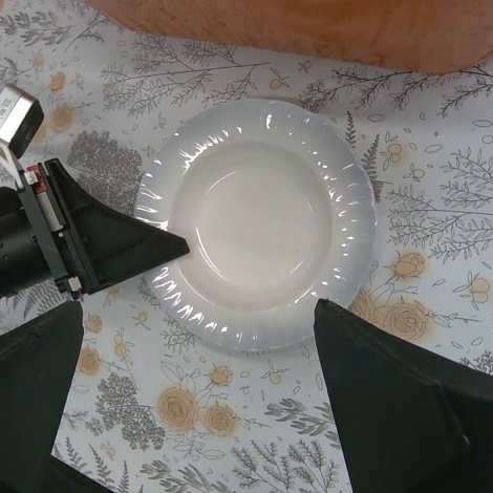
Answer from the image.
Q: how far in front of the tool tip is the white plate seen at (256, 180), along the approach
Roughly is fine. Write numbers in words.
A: Seventeen centimetres.
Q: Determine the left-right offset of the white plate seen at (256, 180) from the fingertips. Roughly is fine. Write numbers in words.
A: Four centimetres to the right.
